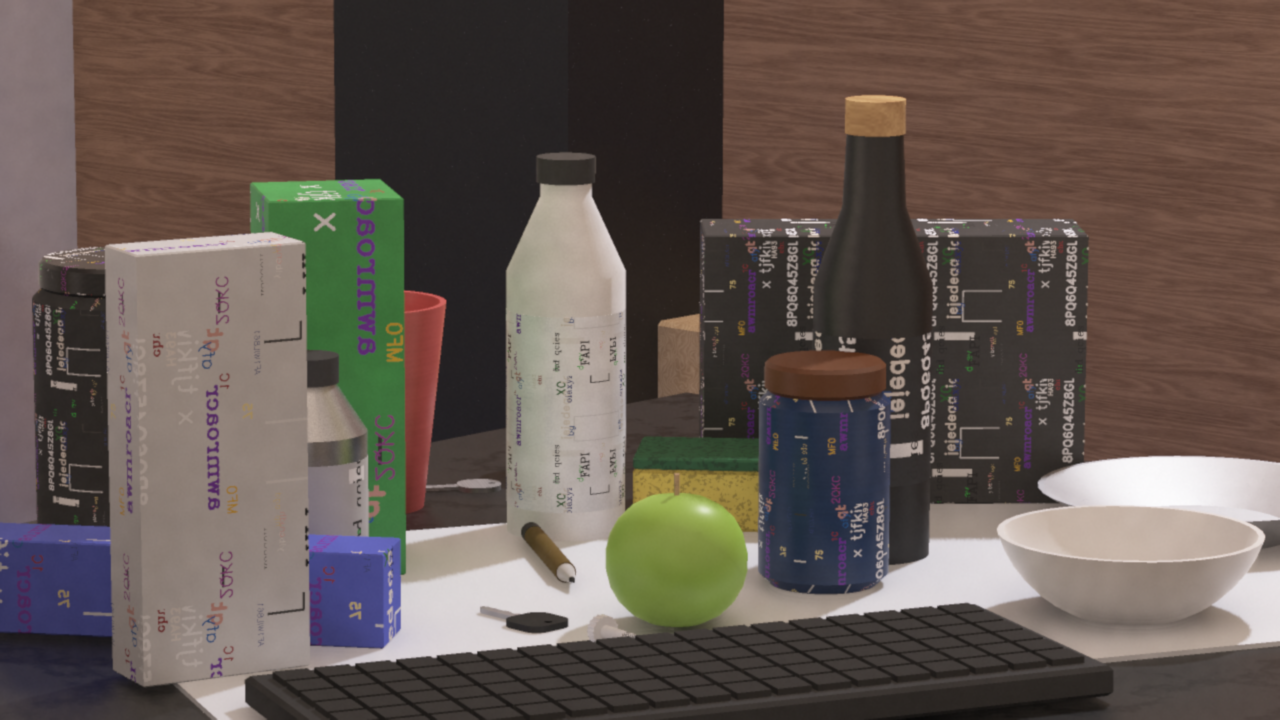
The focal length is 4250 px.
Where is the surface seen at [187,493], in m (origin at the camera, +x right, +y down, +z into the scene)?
(-0.200, 0.059, 1.877)

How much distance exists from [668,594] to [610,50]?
1855mm

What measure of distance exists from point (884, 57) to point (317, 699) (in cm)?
334.8

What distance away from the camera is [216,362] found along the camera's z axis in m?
1.88

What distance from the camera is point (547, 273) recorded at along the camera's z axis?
7.073ft

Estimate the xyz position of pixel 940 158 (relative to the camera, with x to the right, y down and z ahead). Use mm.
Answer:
(357, -239, 5045)

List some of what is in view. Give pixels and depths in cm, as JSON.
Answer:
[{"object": "key", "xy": [470, 486], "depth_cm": 231.1}, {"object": "plate", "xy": [1176, 487], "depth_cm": 226.4}]

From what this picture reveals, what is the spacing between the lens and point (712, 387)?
2257 millimetres

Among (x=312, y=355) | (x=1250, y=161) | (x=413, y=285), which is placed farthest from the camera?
(x=1250, y=161)

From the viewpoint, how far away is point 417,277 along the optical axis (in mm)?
3910

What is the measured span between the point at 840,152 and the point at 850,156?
3036mm

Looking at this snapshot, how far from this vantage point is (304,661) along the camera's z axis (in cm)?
192.0

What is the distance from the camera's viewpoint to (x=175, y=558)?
6.166 feet

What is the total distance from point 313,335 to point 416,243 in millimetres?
1837

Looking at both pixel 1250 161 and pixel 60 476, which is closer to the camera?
pixel 60 476

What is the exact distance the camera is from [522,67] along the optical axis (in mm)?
3783

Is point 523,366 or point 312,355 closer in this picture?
point 312,355

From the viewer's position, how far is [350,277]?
2.07 m
